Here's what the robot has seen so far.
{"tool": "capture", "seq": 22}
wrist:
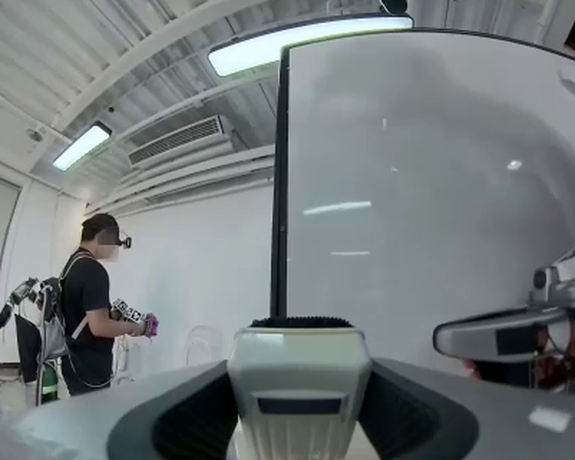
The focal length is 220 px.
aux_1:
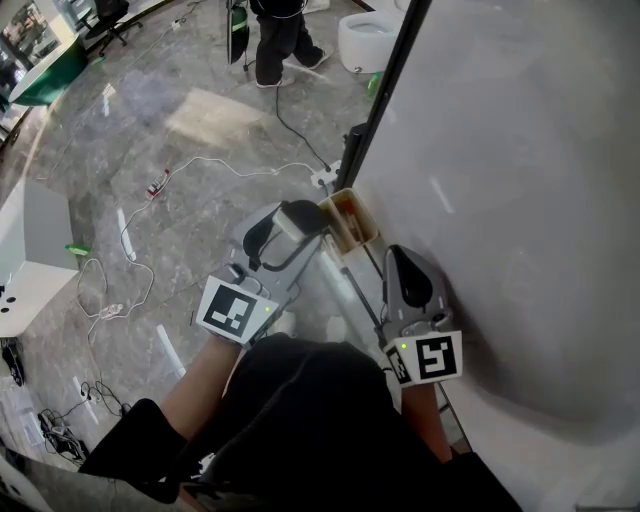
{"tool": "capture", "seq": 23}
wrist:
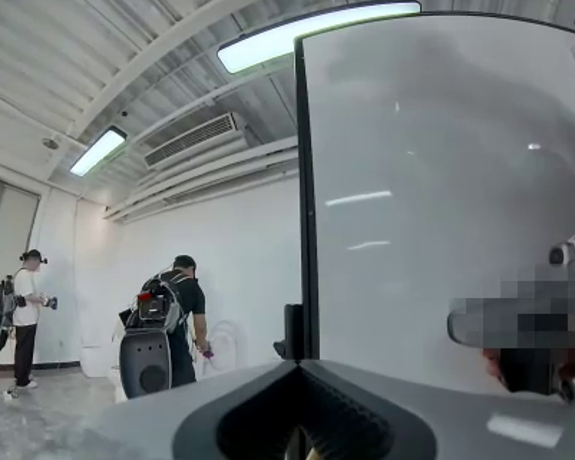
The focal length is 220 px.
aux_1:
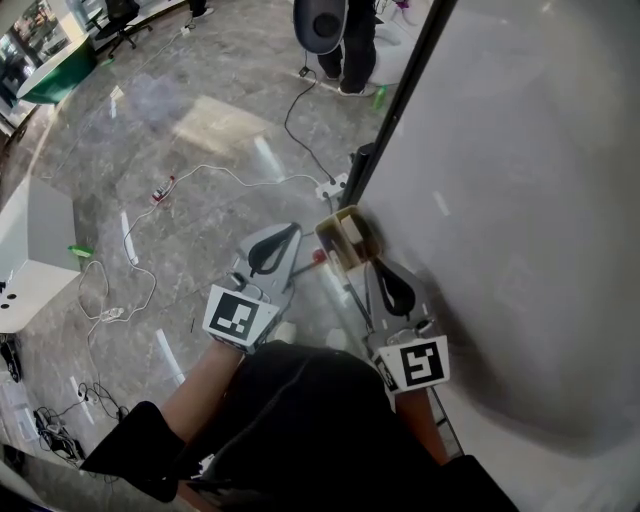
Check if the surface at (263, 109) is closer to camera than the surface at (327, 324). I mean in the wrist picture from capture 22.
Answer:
No
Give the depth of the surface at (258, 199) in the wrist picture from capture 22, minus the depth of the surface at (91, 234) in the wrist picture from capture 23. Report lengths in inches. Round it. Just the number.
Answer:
-19
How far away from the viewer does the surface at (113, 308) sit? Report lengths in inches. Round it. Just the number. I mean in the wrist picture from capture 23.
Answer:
99
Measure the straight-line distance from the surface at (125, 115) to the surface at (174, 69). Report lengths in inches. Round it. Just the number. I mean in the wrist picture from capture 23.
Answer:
30
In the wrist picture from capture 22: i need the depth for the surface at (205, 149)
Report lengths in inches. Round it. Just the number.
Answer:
81
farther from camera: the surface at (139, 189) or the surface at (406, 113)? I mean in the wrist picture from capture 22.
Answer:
surface at (139, 189)
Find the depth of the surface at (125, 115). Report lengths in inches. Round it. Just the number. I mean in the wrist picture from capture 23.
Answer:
67
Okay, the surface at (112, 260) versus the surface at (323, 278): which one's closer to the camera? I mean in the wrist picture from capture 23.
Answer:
surface at (323, 278)
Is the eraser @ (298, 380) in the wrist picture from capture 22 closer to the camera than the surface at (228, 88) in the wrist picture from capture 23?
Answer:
Yes
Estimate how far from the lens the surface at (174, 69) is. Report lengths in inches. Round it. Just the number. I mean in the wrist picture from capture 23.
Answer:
55
